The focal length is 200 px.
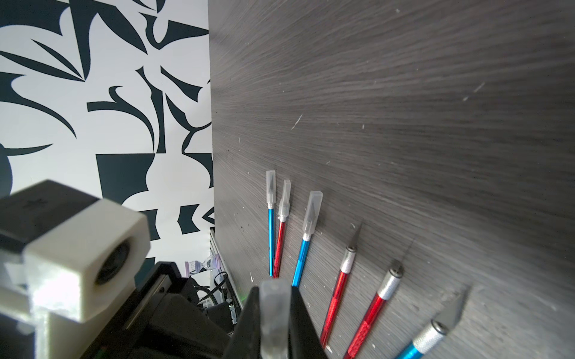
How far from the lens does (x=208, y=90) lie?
0.601 m

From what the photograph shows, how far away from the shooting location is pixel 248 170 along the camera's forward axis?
13.73 inches

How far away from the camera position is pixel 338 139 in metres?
0.165

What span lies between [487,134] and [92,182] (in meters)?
0.732

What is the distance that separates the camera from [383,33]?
124mm

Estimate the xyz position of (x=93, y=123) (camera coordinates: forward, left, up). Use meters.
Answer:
(0.503, 0.463, 0.135)

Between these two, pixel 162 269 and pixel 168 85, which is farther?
pixel 168 85

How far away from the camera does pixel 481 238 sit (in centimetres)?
9.4

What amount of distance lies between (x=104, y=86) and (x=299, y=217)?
585 mm

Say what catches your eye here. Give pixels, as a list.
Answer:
- translucent protective cap [275, 310]

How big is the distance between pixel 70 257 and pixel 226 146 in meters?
0.409

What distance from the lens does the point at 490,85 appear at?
0.086 meters

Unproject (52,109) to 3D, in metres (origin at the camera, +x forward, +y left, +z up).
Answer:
(0.465, 0.523, 0.156)

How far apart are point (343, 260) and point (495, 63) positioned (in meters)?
0.139

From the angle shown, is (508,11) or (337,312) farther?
(337,312)

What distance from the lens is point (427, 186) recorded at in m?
0.112

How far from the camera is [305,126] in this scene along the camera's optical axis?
0.201 metres
